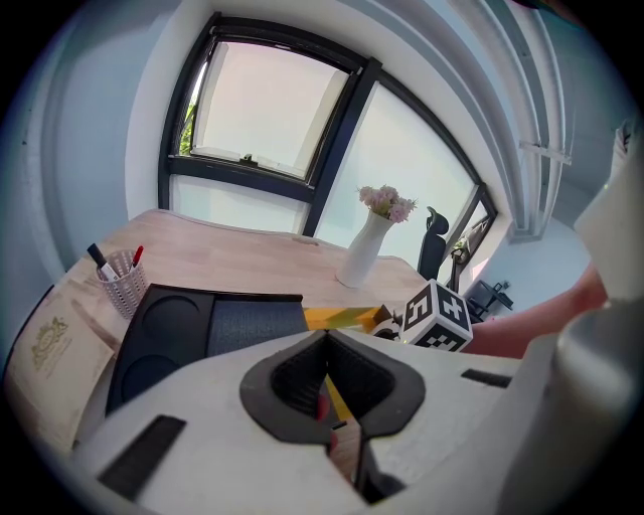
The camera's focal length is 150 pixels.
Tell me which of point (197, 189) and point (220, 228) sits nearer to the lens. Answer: point (220, 228)
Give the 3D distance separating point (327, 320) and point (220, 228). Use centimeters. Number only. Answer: 49.0
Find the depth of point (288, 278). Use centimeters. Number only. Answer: 41.6
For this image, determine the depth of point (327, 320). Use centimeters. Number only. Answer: 32.8
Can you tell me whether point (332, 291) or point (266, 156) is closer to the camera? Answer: point (332, 291)
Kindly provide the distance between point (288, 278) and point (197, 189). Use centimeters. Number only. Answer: 83.6
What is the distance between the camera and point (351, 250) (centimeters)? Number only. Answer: 45.1
